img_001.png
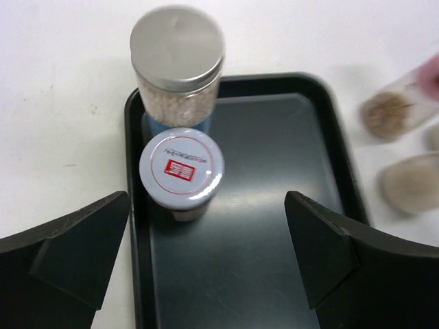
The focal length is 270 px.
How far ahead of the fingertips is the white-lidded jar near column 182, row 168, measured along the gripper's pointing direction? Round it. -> 4 centimetres
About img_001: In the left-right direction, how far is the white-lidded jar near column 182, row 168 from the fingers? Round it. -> left 2 centimetres
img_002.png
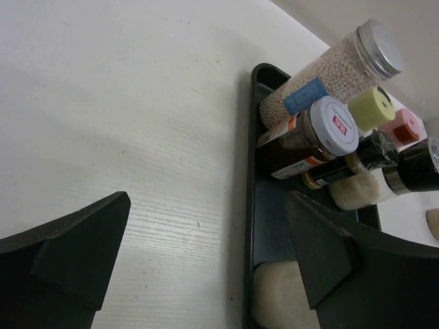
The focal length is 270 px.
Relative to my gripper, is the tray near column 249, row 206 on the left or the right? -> right
